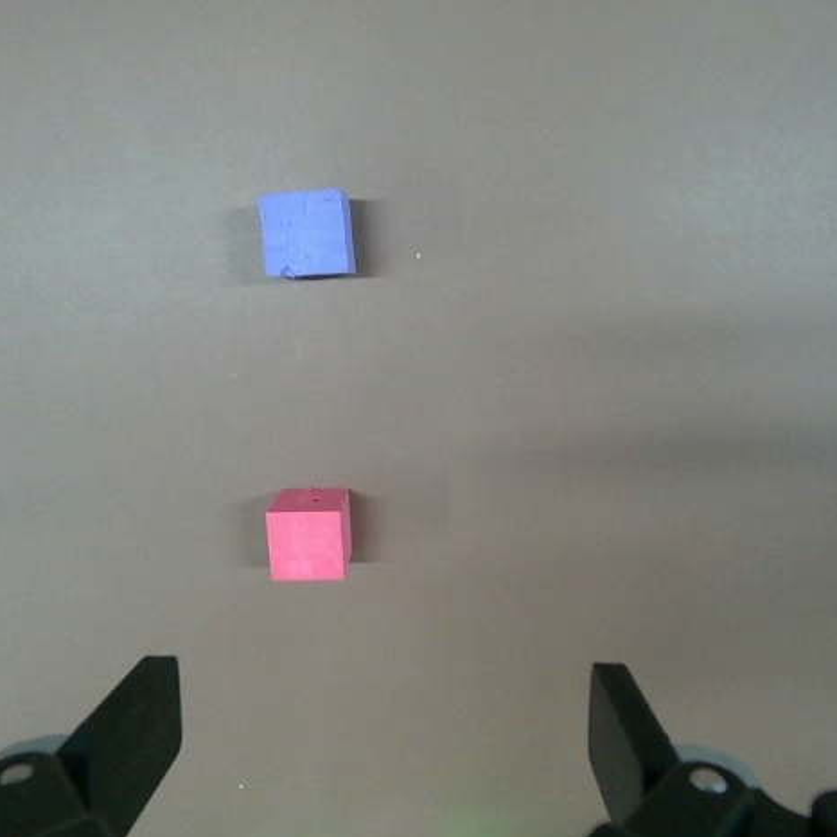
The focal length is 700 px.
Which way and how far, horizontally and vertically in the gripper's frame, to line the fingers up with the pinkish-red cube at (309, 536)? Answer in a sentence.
In the gripper frame, pointing the fingers straight at the pinkish-red cube at (309, 536) calls for a shift of 0.087 m left and 0.051 m down.
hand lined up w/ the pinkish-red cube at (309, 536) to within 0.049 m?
No
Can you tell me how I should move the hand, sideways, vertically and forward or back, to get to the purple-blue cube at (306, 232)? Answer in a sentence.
Move the gripper 0.080 m left, 0.182 m up and 0.360 m forward.
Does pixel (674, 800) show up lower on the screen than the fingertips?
Yes.
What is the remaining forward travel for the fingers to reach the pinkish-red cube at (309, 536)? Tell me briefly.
Roughly 0.392 m ahead of the tips.
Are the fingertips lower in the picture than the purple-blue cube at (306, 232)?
Yes.
